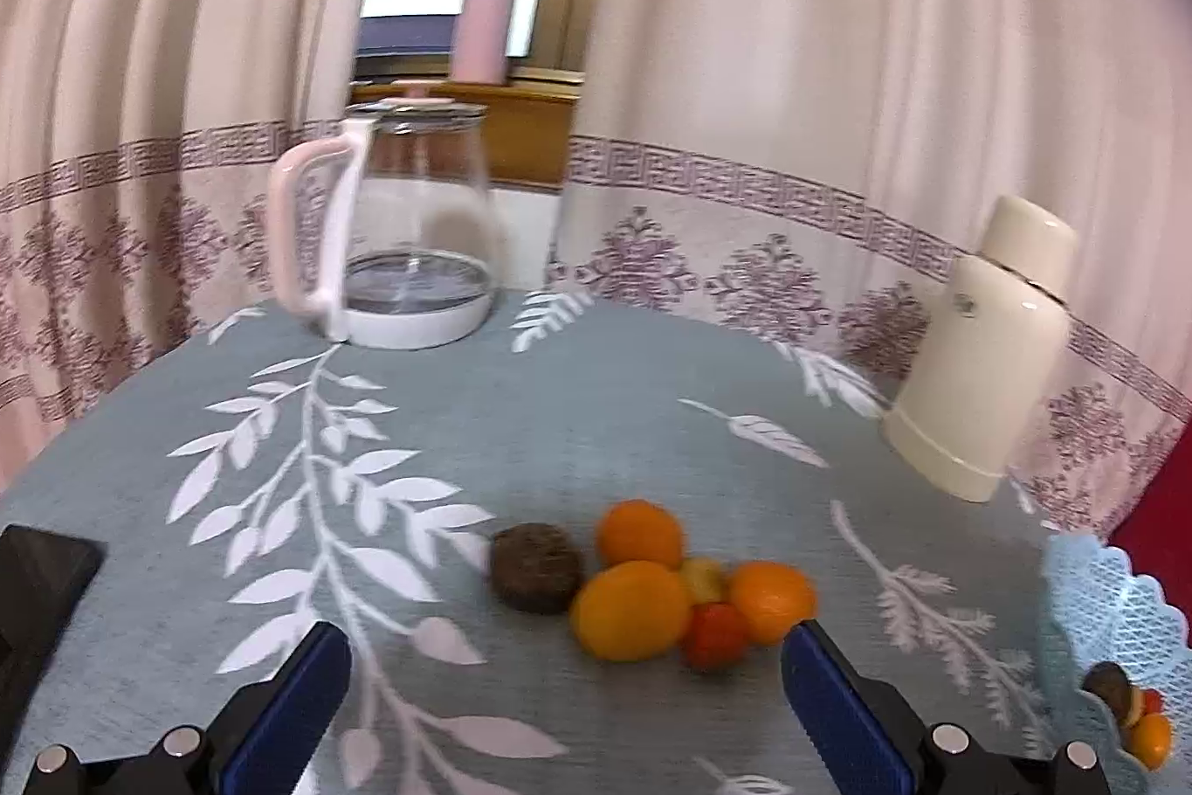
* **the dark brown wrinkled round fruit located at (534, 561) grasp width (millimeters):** 38
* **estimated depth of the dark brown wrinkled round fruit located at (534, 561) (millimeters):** 212
